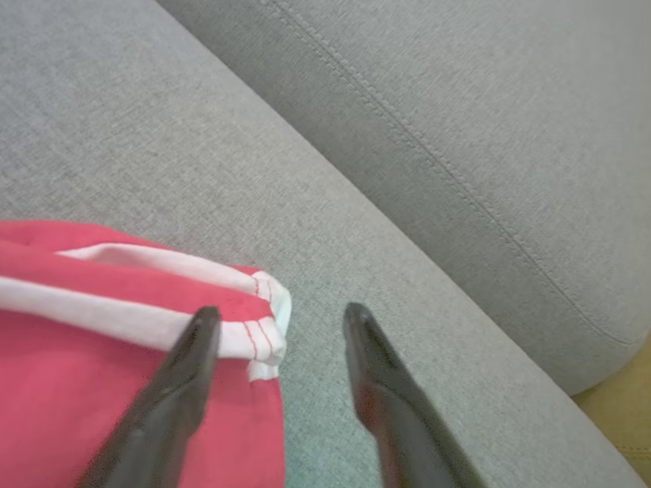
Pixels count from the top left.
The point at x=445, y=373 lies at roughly 19.7 cm from the camera.
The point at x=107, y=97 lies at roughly 16.1 cm from the camera.
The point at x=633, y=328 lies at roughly 37.2 cm from the camera.
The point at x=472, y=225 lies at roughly 32.2 cm from the camera.
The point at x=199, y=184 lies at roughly 17.0 cm from the camera.
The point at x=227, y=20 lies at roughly 30.6 cm from the camera.
